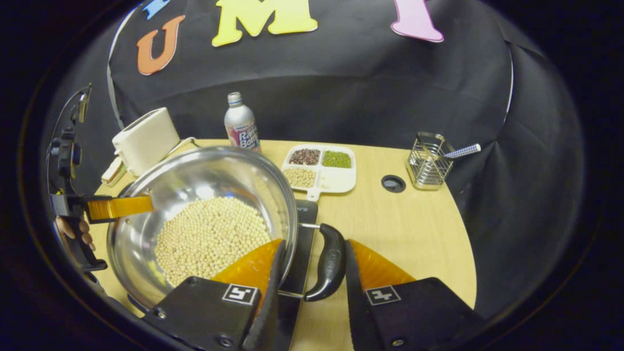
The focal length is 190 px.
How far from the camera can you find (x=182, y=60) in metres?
0.414

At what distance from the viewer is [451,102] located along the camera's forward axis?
0.425m

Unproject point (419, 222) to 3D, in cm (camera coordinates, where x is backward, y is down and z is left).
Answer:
(-28.4, 9.9, -19.8)

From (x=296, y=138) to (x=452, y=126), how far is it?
0.574m

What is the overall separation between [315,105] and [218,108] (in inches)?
14.46

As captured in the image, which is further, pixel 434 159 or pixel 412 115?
pixel 412 115

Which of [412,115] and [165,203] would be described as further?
[412,115]

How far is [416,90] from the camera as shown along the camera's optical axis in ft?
1.433

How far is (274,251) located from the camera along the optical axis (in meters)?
0.125

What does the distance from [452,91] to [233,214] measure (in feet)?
2.279

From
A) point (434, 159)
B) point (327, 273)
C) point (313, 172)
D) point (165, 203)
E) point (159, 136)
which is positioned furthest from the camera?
point (159, 136)

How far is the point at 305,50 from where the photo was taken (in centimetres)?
41.0

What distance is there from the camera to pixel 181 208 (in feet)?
0.780

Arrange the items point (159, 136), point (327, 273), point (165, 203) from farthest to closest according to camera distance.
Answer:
point (159, 136), point (165, 203), point (327, 273)

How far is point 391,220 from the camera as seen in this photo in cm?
29.5

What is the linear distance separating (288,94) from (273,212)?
1.501 ft

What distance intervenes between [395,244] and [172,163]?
391mm

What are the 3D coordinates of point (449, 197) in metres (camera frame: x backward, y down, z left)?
(-0.322, 0.056, -0.309)

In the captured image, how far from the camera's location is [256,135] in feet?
1.218

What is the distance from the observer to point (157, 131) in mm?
420

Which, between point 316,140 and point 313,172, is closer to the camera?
point 313,172

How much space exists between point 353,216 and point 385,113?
40.5 cm

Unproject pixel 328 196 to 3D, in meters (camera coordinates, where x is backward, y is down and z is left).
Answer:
(-0.343, 0.045, -0.032)
